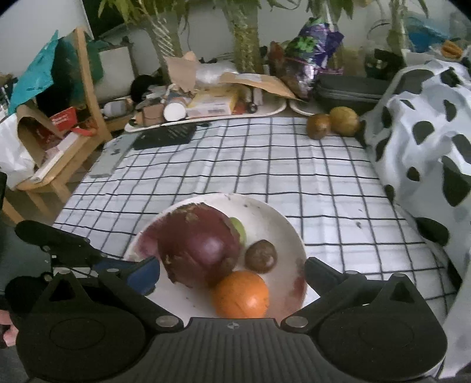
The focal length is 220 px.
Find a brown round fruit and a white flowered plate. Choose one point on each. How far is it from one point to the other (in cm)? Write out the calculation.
Brown round fruit: at (260, 255), depth ≈ 21.5 cm
White flowered plate: at (282, 223), depth ≈ 23.2 cm
Offset in the image plane ≈ 3.9 cm
Depth offset = 23.2 − 21.5 = 1.7 cm
Total distance = √(offset in the image plane² + depth offset²) = √(3.9² + 1.7²) = 4.3 cm
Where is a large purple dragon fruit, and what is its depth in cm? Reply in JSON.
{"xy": [200, 247], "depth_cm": 16.8}
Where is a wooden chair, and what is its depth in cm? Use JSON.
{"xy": [90, 91], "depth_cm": 69.9}
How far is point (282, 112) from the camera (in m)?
0.452
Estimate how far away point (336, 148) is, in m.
0.345
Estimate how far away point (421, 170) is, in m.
0.226
